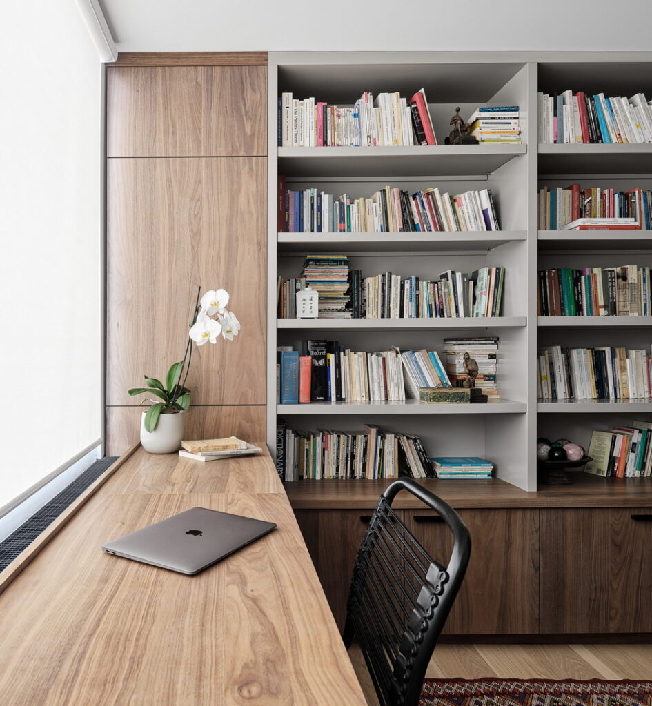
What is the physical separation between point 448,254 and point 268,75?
1.17m

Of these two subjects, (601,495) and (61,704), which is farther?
(601,495)

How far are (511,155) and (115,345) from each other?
6.28 feet

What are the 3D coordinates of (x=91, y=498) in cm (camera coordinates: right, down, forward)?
(-66, 41, 155)

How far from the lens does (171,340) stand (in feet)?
7.80

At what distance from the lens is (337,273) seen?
8.21ft

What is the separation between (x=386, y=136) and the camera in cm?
240

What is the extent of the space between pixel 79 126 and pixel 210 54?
2.25 ft

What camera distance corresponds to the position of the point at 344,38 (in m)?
2.26

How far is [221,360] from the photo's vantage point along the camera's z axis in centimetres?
238

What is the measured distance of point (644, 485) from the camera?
2402mm

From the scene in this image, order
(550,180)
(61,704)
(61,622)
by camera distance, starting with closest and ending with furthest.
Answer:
(61,704)
(61,622)
(550,180)

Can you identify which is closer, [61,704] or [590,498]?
[61,704]

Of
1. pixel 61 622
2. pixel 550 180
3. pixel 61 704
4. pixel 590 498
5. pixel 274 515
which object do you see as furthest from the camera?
pixel 550 180

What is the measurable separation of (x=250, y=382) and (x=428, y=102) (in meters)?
1.66

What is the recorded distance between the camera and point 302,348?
2.69 m

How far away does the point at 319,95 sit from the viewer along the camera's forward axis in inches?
104

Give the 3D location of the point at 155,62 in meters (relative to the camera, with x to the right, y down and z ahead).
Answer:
(-0.74, -1.26, 2.37)

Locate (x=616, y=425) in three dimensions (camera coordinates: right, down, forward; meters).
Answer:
(1.46, 0.36, 2.75)

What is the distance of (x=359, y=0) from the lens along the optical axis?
2018 millimetres

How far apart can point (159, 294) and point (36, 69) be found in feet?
3.16

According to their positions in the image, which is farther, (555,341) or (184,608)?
(555,341)

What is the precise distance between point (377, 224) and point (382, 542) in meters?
1.60
